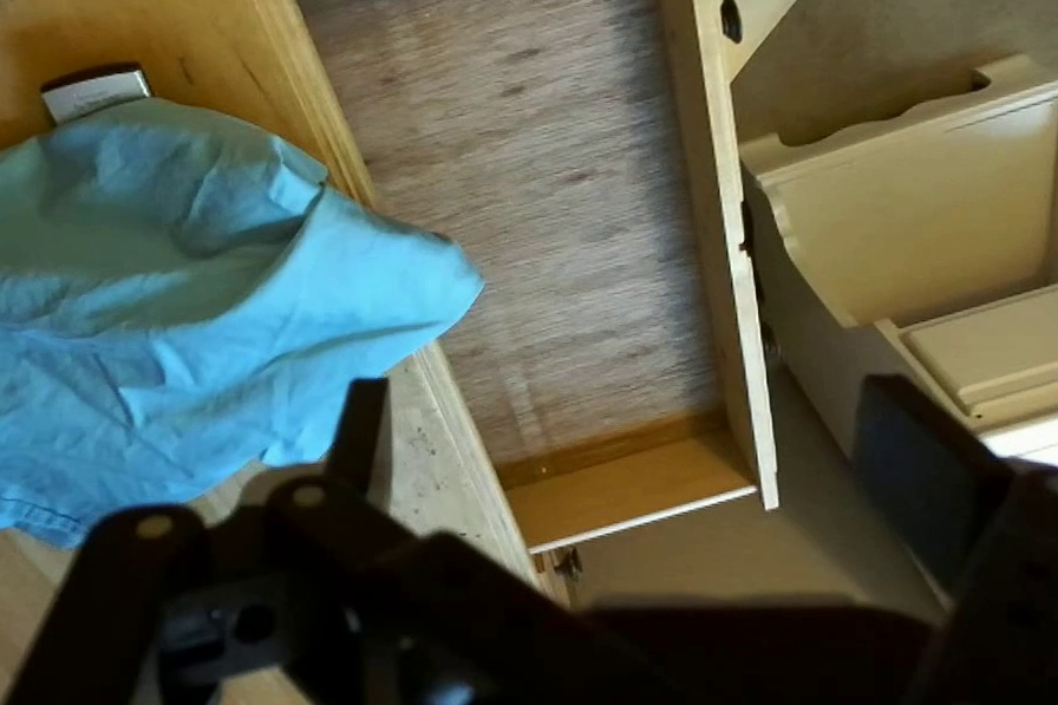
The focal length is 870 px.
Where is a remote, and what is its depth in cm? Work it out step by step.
Location: (98, 91)
Edges: (45, 105), (144, 75)
Span in pixels = √((144 − 45)² + (105 − 75)²) = 103 px
True span ≈ 5.2 cm
Depth = focal length × true span / span in pixels = 870 × 5.2 / 103 = 43.9 cm
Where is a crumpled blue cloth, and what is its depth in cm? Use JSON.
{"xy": [116, 300], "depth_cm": 43.8}
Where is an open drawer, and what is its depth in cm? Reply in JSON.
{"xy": [518, 161], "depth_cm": 62.5}
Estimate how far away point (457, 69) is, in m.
0.584
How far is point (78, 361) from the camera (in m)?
0.485
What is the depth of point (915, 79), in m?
1.230
